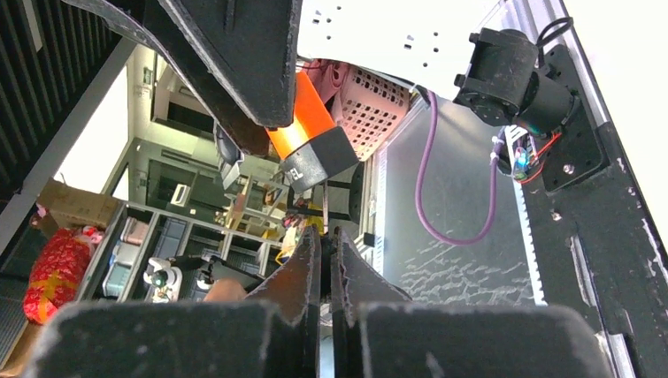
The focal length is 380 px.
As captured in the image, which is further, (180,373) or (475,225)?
(475,225)

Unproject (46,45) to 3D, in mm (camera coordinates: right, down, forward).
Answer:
(-2403, -1203, 3155)

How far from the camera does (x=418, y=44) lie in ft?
1.312

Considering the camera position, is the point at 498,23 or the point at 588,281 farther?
the point at 498,23

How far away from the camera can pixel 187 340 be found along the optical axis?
3.2cm

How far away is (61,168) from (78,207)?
1.899ft

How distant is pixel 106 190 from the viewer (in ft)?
13.251

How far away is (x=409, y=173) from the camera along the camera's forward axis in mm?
777

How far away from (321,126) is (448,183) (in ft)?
1.747

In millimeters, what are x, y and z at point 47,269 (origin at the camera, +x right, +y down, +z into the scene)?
(-2237, 632, 2945)

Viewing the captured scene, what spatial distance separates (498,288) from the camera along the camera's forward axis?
0.464 meters

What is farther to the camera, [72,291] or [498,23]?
[72,291]

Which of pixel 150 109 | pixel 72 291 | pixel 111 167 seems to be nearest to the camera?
pixel 72 291

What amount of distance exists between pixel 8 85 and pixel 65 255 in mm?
1388

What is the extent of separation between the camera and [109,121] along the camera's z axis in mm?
4127

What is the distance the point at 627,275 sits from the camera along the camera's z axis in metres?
0.334

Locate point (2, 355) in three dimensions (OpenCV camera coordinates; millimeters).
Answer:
(-2490, 1252, 2835)

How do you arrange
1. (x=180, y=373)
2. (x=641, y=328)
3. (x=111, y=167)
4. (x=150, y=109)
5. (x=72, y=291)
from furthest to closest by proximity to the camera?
(x=150, y=109) > (x=111, y=167) > (x=72, y=291) > (x=641, y=328) > (x=180, y=373)

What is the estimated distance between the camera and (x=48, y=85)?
334.3 centimetres

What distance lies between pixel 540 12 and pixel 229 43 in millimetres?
578

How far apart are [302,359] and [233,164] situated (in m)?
0.571

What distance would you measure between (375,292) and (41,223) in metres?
4.051

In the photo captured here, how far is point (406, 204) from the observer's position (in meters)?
0.747
